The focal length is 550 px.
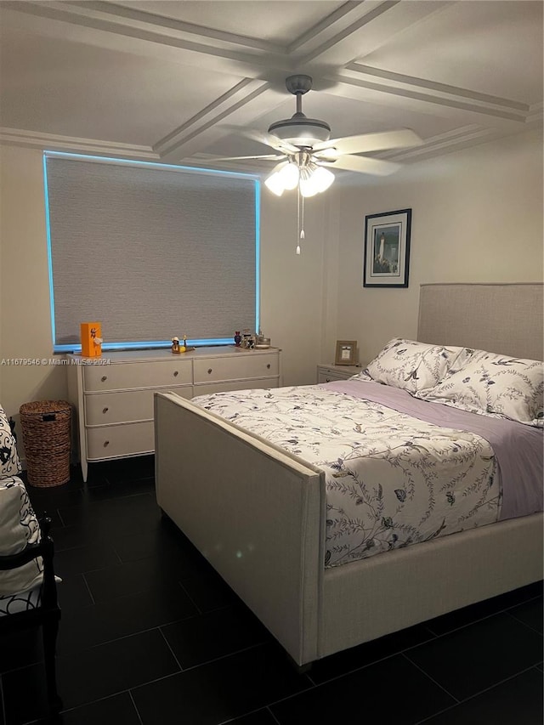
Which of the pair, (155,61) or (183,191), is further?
(183,191)

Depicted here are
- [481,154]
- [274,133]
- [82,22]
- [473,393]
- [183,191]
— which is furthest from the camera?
[183,191]

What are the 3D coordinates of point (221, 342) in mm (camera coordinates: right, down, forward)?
(-455, -184, 4930)

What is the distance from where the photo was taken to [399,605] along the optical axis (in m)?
2.19

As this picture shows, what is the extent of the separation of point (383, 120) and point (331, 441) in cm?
213

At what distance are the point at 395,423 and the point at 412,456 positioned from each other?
1.68 ft

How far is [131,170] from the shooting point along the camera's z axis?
170 inches

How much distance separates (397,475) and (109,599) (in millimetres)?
1457

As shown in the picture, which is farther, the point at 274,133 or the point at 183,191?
the point at 183,191

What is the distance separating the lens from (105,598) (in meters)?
2.54

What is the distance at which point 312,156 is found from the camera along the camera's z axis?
8.63 feet

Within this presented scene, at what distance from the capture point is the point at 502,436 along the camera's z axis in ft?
8.41

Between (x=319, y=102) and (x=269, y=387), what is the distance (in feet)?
7.77

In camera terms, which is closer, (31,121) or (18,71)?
(18,71)

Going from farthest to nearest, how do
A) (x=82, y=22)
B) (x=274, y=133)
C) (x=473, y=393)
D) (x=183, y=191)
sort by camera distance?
(x=183, y=191)
(x=473, y=393)
(x=274, y=133)
(x=82, y=22)

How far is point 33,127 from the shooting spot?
11.6 feet

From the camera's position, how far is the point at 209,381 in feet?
14.4

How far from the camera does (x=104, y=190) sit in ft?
14.0

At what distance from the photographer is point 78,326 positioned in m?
4.30

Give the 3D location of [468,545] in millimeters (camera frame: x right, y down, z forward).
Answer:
(842, 782, 2342)

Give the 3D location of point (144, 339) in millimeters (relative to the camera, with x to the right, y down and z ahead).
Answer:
(-1060, -191, 4566)

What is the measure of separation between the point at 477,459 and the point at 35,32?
2517mm

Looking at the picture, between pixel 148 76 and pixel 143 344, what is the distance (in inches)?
91.2
